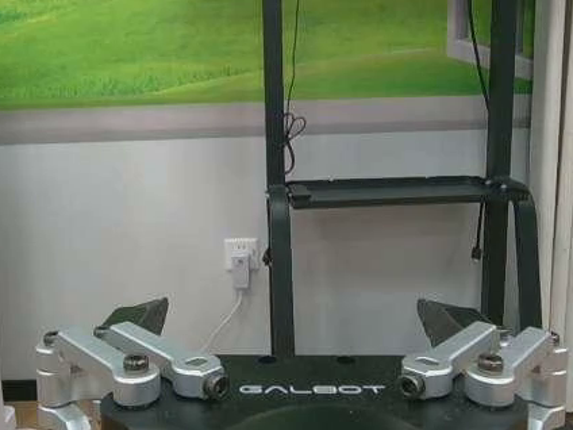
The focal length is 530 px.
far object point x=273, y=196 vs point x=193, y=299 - point x=193, y=299
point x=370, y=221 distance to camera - 4 feet
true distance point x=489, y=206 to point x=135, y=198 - 3 feet
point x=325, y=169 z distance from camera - 4 feet
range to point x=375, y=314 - 5 feet
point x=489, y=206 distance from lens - 4 feet
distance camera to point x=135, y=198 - 4 feet
